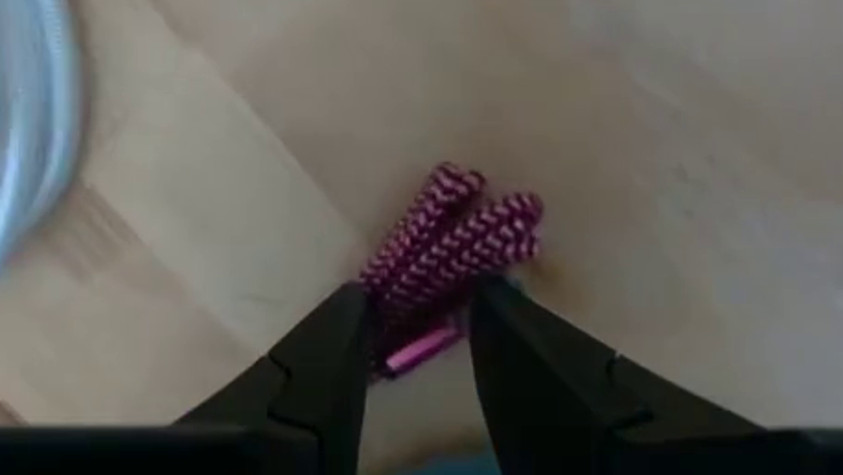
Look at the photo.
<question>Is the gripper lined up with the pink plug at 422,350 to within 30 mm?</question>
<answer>Yes.</answer>
